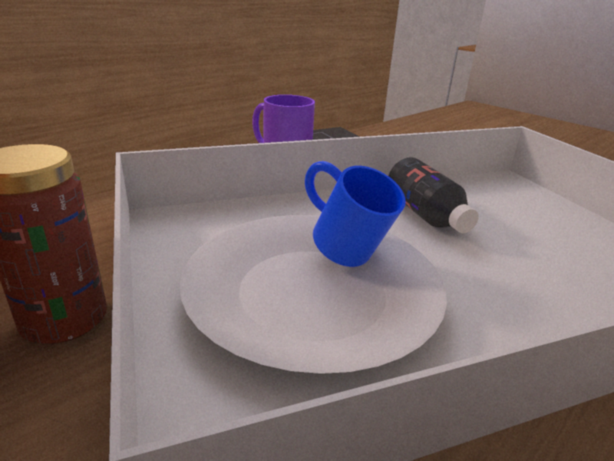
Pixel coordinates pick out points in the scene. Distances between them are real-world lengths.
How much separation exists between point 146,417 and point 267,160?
36.2 cm

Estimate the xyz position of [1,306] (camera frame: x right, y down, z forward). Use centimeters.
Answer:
(-26.4, 6.5, 38.5)

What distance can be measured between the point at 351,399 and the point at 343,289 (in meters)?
0.195

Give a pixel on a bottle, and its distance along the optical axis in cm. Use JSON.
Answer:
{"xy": [434, 195], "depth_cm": 51.6}

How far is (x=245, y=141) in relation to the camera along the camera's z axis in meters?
1.091

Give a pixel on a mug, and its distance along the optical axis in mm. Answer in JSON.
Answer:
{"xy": [349, 220], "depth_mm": 402}

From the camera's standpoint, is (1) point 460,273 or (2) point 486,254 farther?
(2) point 486,254

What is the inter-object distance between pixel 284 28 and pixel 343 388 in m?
0.935

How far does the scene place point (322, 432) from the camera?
0.232 metres

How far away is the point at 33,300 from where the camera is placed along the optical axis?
32.1 centimetres

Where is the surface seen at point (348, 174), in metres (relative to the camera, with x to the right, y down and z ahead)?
(0.040, -0.054, 0.429)

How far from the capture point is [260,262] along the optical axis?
45.3 cm

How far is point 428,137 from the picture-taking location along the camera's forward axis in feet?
2.133

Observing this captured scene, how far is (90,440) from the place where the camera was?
279 mm

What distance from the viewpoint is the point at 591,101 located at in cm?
101.0

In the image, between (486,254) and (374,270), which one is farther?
(486,254)

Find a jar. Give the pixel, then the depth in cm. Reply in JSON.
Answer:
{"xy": [47, 246], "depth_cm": 30.7}

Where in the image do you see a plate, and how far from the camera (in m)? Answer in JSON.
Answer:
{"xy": [310, 298], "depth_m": 0.405}

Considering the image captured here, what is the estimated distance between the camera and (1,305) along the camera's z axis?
38.6 cm

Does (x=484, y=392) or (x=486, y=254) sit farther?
(x=486, y=254)

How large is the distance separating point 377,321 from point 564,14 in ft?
3.213
